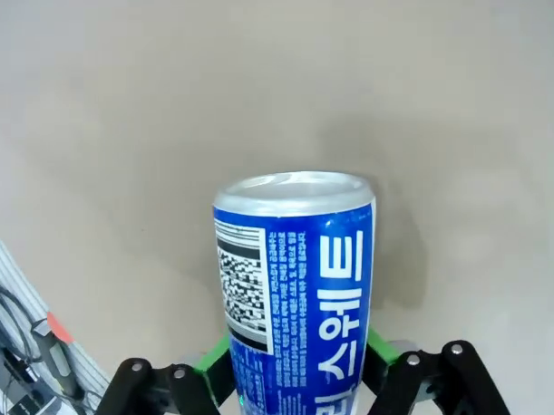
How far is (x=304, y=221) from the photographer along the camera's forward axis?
0.268 ft

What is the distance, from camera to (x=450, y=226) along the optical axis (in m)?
0.126

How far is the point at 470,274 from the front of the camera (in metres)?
0.129

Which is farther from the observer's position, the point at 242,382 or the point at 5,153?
the point at 5,153

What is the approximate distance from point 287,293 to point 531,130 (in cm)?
12.0

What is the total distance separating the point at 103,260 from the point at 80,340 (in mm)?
95

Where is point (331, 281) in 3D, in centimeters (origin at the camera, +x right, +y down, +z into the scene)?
(1.5, 2.0, 8.6)

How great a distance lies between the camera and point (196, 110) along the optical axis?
0.137 metres

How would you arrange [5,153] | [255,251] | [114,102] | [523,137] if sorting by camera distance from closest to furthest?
[255,251] → [523,137] → [114,102] → [5,153]

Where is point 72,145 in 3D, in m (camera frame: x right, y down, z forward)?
(-0.117, -0.036, 0.158)

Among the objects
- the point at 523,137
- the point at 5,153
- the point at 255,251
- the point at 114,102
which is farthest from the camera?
the point at 5,153

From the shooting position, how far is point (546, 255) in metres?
0.116

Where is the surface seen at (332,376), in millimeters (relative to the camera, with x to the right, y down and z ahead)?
(18, 53, 92)

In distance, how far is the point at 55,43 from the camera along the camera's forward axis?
5.62 inches

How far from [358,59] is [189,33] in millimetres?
74

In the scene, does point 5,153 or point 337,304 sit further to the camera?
point 5,153

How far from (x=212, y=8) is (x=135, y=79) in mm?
50

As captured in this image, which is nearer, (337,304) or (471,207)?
(337,304)

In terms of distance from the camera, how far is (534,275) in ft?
0.394

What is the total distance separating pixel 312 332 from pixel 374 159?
7.3 centimetres

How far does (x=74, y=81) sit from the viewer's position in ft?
0.481

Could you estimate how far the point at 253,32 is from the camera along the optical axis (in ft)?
0.399

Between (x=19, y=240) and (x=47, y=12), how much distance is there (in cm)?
16.8
